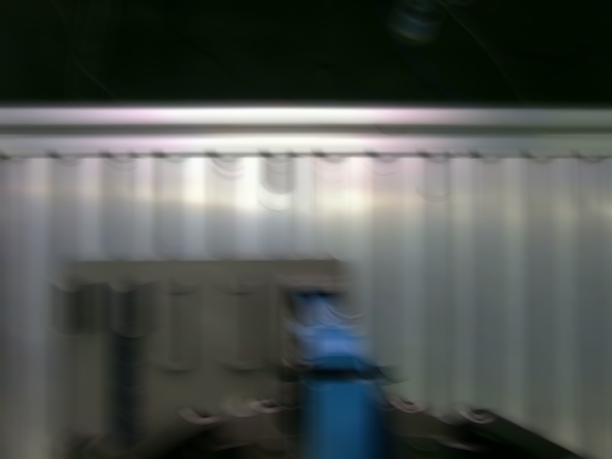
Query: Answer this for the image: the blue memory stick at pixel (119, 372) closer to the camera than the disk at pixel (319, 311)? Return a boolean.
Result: False
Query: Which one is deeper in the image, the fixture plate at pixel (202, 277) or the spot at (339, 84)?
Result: It would be the spot at (339, 84).
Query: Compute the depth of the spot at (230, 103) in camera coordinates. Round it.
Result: 113 cm or so.
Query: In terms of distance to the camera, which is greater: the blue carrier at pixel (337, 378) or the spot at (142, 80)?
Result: It's the spot at (142, 80).
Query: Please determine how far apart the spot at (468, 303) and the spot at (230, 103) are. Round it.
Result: That's roughly 101 cm.
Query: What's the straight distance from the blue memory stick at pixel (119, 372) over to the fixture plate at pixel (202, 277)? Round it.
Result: roughly 8 cm
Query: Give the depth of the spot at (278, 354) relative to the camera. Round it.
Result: It's about 27 cm away.
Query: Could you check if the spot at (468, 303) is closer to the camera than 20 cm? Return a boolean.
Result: False
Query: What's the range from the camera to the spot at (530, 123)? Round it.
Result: Maybe 29 cm.
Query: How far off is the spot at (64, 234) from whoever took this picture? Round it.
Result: Close to 28 cm.
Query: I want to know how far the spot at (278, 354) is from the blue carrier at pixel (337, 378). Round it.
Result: Roughly 15 cm in a straight line.
